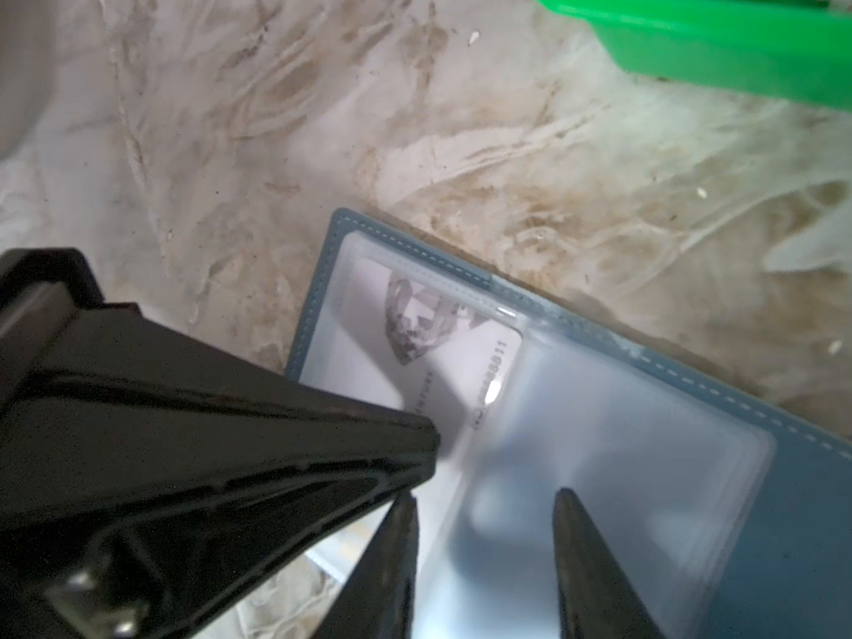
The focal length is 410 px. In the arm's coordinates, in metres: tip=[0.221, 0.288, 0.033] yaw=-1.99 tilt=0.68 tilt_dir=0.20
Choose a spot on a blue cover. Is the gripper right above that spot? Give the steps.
Blue cover: pixel (847, 519)
Spot straight below the gripper: (516, 485)
Error right in the image ≈ 0.070 m
Error up in the image ≈ 0.005 m (measured in the arm's xy plane; from this camera angle, the point appears below the landing spot)
Image right, in the arm's axes = (cos(yaw), sin(yaw)) = (cos(-1.99), sin(-1.99)) = (-0.407, -0.913)
Image up, in the arm's axes = (-sin(yaw), cos(yaw)) = (0.913, -0.407)
Move = error right × image right + error up × image up = 0.070 × (-0.407, -0.913) + 0.005 × (0.913, -0.407) = (-0.024, -0.066) m
New position = tip + move = (0.221, 0.288) + (-0.024, -0.066) = (0.197, 0.222) m
Length of the move = √((-0.024)² + (-0.066)²) = 0.070 m
Lined up (within 0.02 m)? 0.070 ≥ 0.02, so no
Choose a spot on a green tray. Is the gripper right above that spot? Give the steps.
Green tray: pixel (704, 22)
Spot straight below the gripper: (516, 485)
Error right in the image ≈ 0.046 m
Error up in the image ≈ 0.084 m
Image right, in the arm's axes = (cos(yaw), sin(yaw)) = (cos(-1.99), sin(-1.99)) = (-0.407, -0.913)
Image up, in the arm's axes = (-sin(yaw), cos(yaw)) = (0.913, -0.407)
Move = error right × image right + error up × image up = 0.046 × (-0.407, -0.913) + 0.084 × (0.913, -0.407) = (0.058, -0.076) m
New position = tip + move = (0.221, 0.288) + (0.058, -0.076) = (0.279, 0.212) m
Length of the move = √(0.058² + (-0.076)²) = 0.096 m
Lined up (within 0.02 m)? 0.096 ≥ 0.02, so no
